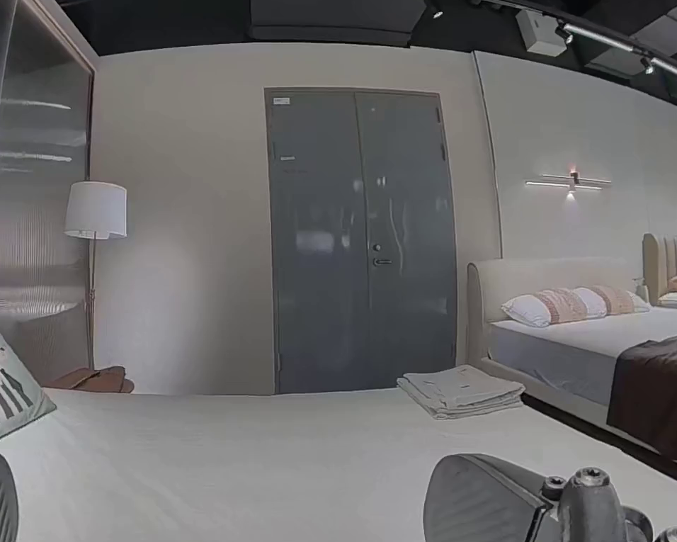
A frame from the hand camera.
**Question:** Estimate depth: the surface at 30,113. (in centimeters) Return JSON.
**Answer:** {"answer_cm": 169}

**Question:** Estimate depth: the surface at 284,357. (in centimeters) Return JSON.
**Answer:** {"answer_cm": 287}

**Question:** Estimate depth: the surface at 501,127. (in centimeters) Return JSON.
**Answer:** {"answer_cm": 327}

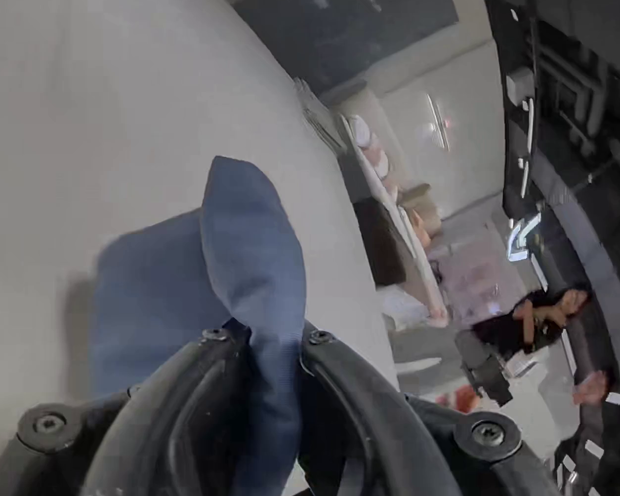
**Question:** Estimate depth: the surface at 434,73. (in centimeters) Return JSON.
**Answer:** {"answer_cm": 278}

**Question:** Estimate depth: the surface at 270,145. (in centimeters) Return JSON.
**Answer:** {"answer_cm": 61}

**Question:** Estimate depth: the surface at 466,70. (in centimeters) Return JSON.
**Answer:** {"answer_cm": 276}

